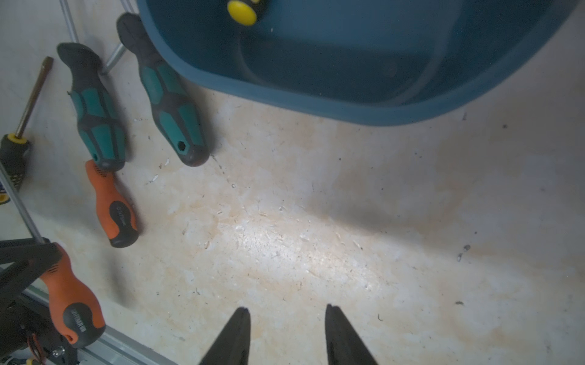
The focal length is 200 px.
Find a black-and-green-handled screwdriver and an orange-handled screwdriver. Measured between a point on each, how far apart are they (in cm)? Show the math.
Black-and-green-handled screwdriver: pixel (102, 134), depth ≈ 17.1 cm
Orange-handled screwdriver: pixel (116, 217), depth ≈ 18.9 cm
Difference in the image plane ≈ 6.6 cm
Depth difference = 18.9 − 17.1 = 1.8 cm
Straight-line distance = √(difference in the image plane² + depth difference²) = √(6.6² + 1.8²) = 6.8 cm
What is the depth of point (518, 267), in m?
0.123
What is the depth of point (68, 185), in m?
0.230
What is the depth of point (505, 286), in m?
0.126
